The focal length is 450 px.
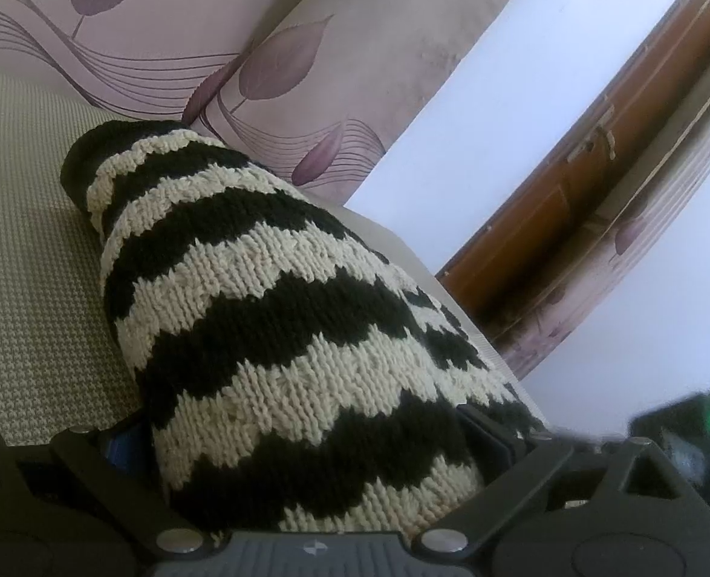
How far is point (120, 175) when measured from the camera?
5.39 inches

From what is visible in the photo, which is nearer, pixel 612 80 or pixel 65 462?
pixel 65 462

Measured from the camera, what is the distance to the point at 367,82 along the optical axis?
1.365ft

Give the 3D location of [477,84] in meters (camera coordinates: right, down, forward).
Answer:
(0.169, -0.273, 0.547)

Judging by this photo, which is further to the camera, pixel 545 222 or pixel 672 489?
pixel 545 222

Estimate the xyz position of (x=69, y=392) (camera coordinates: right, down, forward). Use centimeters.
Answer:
(-9.4, 3.4, 12.5)

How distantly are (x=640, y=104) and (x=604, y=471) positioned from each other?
3.845ft

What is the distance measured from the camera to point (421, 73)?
45.4cm

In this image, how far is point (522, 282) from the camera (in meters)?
1.276

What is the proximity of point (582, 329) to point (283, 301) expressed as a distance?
165.2cm

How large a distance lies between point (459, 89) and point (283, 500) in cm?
56.6

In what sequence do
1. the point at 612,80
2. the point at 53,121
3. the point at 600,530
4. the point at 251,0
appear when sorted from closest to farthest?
1. the point at 600,530
2. the point at 53,121
3. the point at 251,0
4. the point at 612,80

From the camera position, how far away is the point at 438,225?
0.786 meters

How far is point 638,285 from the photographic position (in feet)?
4.569

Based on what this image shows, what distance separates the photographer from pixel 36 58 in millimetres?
225

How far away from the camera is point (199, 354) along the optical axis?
9.8 centimetres

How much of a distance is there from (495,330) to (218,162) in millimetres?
1267

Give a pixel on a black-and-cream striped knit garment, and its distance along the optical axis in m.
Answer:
[258, 322], 0.100 m
